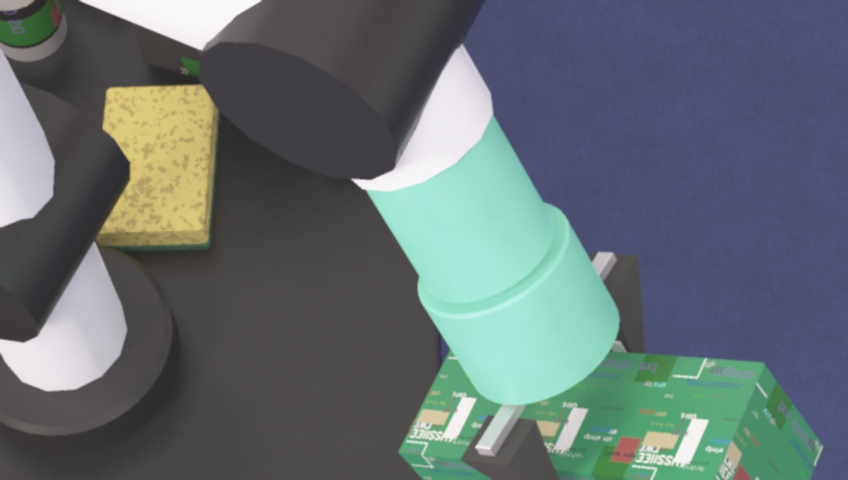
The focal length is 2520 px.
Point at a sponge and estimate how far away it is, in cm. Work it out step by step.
Location: (163, 167)
Edges: (153, 250), (163, 86)
Apparent size = √((163 - 153)² + (250 - 86)²) = 164 px
True size ≈ 10.8 cm
Depth = focal length · true size / apparent size = 2520 · 10.8 / 164 = 166.0 cm
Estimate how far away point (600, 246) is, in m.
2.321
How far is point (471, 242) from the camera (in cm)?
115.6
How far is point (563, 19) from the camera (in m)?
2.450
